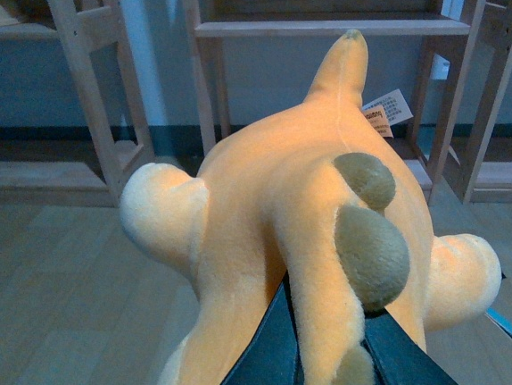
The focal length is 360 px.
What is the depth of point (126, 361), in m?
0.664
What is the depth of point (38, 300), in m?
0.776
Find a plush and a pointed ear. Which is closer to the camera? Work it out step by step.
Plush: at (306, 195), depth ≈ 7.9 cm
Pointed ear: at (342, 74), depth ≈ 20.8 cm
Compare the depths: 7.9 < 20.8
Closer: plush
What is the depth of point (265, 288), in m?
0.107
